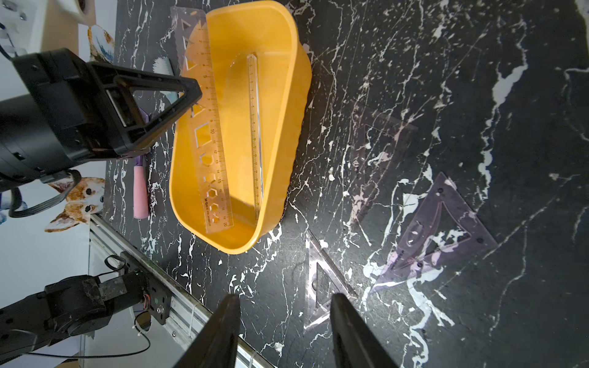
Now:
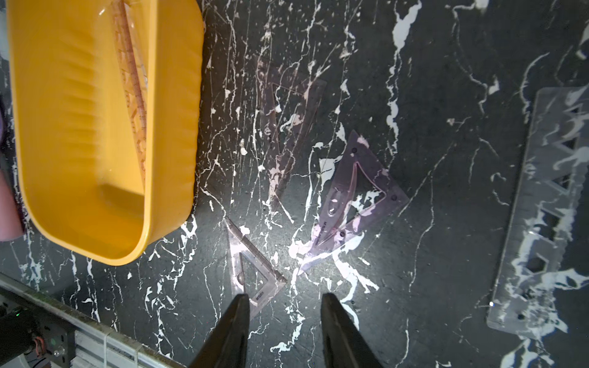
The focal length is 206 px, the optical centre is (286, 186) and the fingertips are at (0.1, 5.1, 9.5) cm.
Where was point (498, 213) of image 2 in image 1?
out of view
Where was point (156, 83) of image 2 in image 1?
[283, 125]
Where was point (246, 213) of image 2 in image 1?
[327, 229]
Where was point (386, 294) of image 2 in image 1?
[462, 332]
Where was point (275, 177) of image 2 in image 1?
[358, 203]
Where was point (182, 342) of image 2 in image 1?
[255, 327]
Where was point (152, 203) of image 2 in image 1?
[264, 213]
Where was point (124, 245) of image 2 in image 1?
[231, 239]
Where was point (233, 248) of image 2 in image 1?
[311, 257]
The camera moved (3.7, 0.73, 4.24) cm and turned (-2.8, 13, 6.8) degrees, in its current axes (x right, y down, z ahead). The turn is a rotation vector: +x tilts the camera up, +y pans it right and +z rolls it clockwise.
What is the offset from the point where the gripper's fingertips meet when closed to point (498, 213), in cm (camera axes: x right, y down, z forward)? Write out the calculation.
Same point in image 1: out of view, so can't triangulate
Depth by eye: about 14.6 cm
Right of the camera = (x - centre x) * depth / focal length = (498 - 286) * 14.6 / 206 = 15.0 cm
Down from the camera = (y - centre y) * depth / focal length = (213 - 186) * 14.6 / 206 = 1.9 cm
From the fingertips = (right, down, depth) - fingertips = (15.0, 1.9, 14.6) - (0.1, 5.1, 9.5) = (14.9, -3.2, 5.1) cm
Between the fingers? no
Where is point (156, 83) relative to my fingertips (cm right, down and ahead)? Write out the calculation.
Same point in image 1: (283, 125)
Lens distortion: small
Corrected for the turn = (283, 125) rotated by (2.8, -13, -6.8) degrees = (227, 115)
Parallax in x = 227 - 156 = 71 px
Pixels from centre = 227 - 286 = -59 px
Depth = (focal length * move right - pixels from centre * move ahead) / parallax = (206 * 3.7 - (-59) * 4.24) / 71 = (762.2 - (-250.16)) / 71 = 1012.36 / 71 = 14.3 cm
Right of the camera: about -9.0 cm
Down from the camera: about -6.6 cm
From the fingertips = (right, down, depth) - fingertips = (-9.0, -6.6, 14.3) - (0.1, 5.1, 9.5) = (-9.1, -11.7, 4.8) cm
Between the fingers? no
